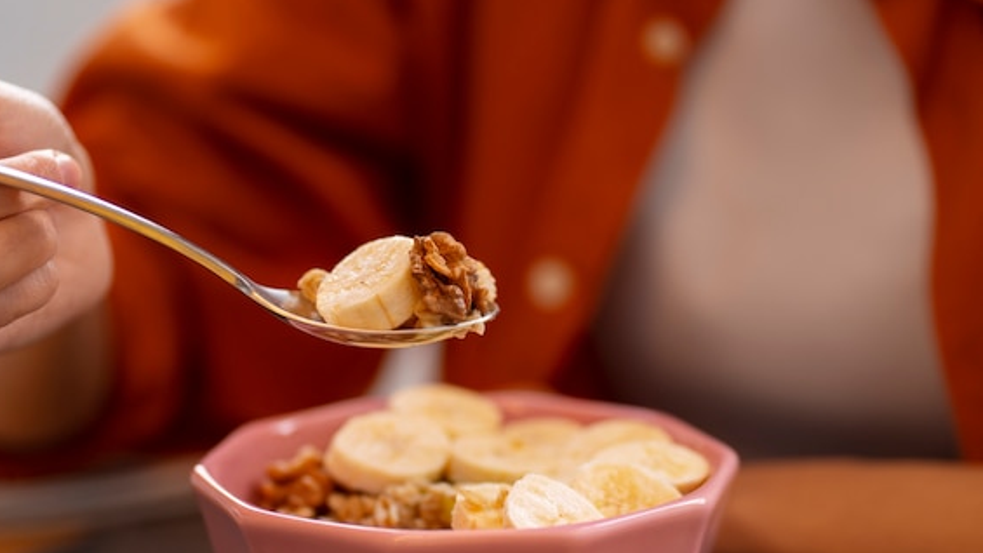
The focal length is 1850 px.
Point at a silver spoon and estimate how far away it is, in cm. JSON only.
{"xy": [216, 266], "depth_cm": 44.6}
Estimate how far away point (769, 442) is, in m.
0.682
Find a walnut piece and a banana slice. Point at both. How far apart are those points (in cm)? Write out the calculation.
Walnut piece: at (449, 282), depth ≈ 44.8 cm
Banana slice: at (387, 451), depth ≈ 47.1 cm
Gap in the image plane ≈ 4.6 cm
Depth gap = 47.1 − 44.8 = 2.3 cm
Total distance = √(gap in the image plane² + depth gap²) = √(4.6² + 2.3²) = 5.1 cm
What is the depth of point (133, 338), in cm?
65.6
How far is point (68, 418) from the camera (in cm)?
63.1
